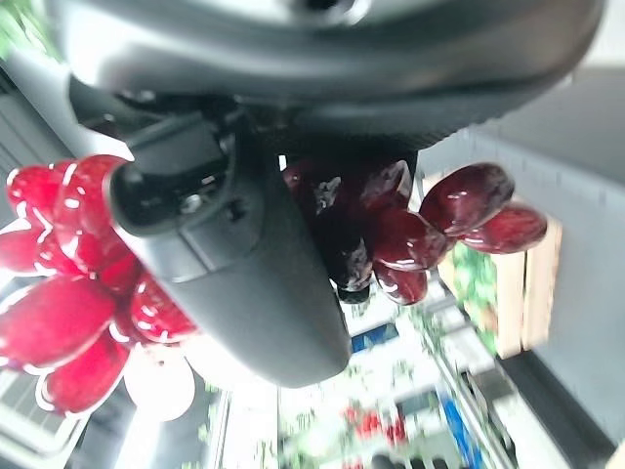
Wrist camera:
| estimated depth of the surface at <259, 296> | 0.064 m. |
| the surface at <228, 87> depth estimate | 0.051 m. |
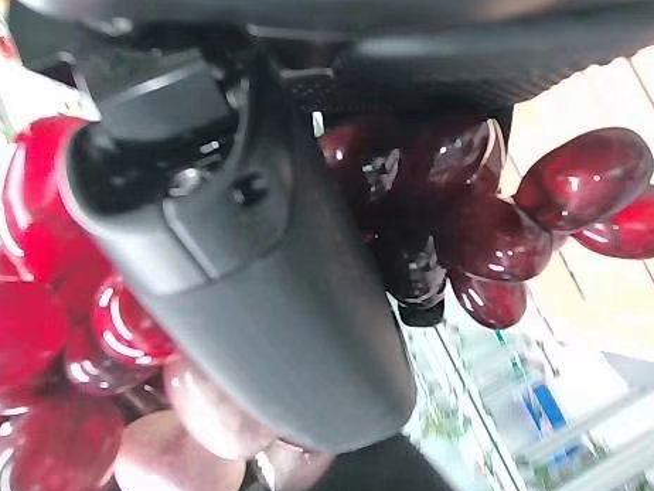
| estimated depth of the surface at <479, 136> | 0.080 m. |
| the surface at <493, 87> depth estimate | 0.068 m. |
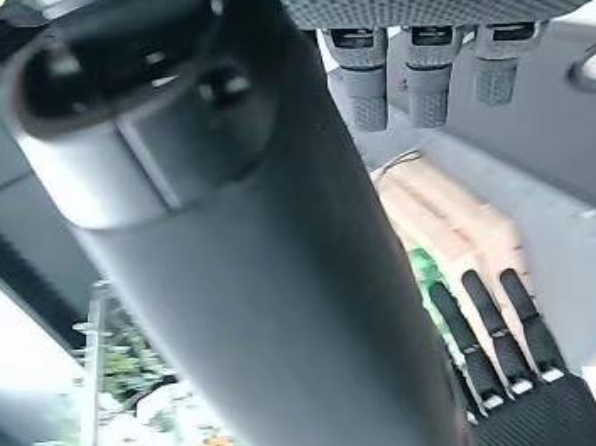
| estimated depth of the surface at <412, 419> | 0.083 m. |
| the surface at <368, 198> depth estimate | 0.075 m. |
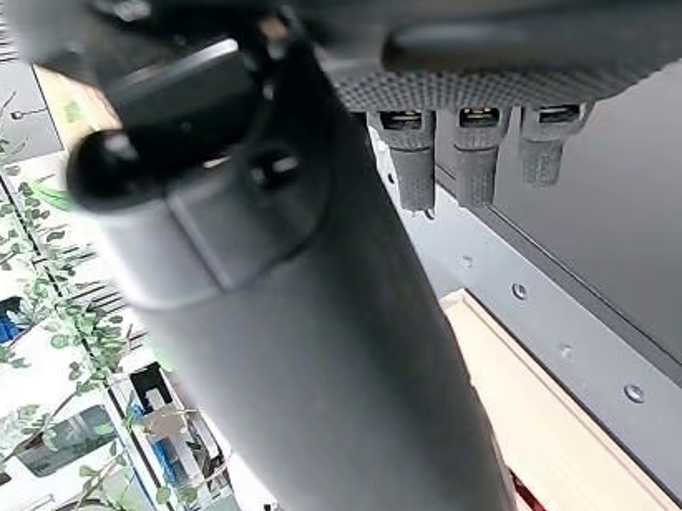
| estimated depth of the surface at <681, 307> | 0.298 m. |
| the surface at <485, 340> depth estimate | 0.356 m. |
